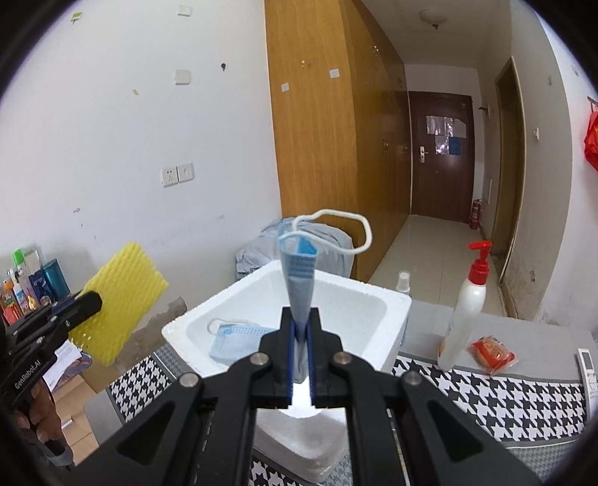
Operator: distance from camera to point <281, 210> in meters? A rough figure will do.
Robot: 1.7 m
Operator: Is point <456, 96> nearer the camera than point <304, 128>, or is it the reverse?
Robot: point <304, 128>
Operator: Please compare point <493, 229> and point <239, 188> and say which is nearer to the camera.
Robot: point <239, 188>
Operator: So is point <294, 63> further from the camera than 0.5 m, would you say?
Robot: yes
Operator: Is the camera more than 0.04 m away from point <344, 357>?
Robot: yes
